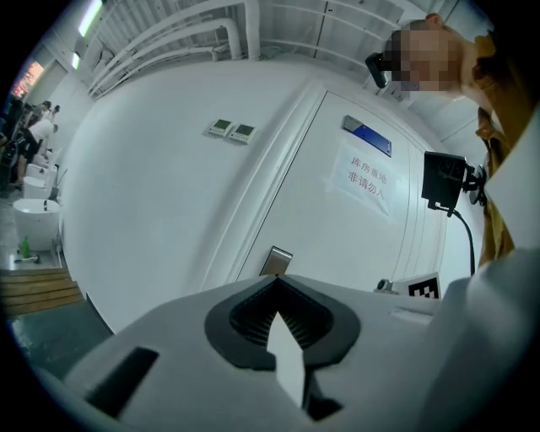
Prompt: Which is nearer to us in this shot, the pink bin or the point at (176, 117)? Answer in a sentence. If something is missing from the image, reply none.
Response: none

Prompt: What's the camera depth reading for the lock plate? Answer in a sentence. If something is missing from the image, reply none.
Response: The depth is 39.4 cm.

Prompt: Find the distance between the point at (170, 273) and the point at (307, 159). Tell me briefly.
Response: 67.8 cm or so.

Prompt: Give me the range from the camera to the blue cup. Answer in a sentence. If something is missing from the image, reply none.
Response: none

